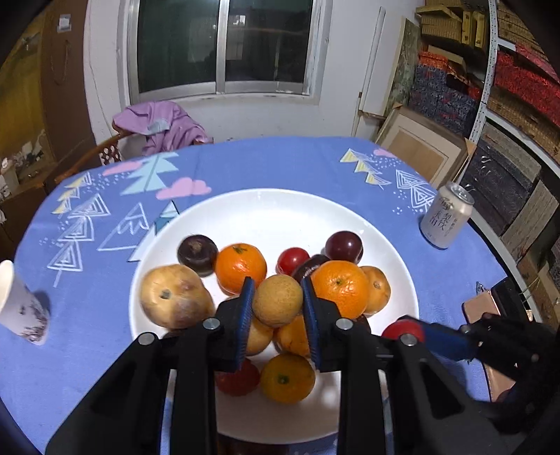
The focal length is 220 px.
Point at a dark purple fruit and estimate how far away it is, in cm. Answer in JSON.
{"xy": [343, 245], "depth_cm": 19.9}
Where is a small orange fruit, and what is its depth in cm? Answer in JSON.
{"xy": [339, 281], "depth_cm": 13.6}
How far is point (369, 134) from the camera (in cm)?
133.9
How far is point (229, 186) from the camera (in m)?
0.322
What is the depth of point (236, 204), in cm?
25.0
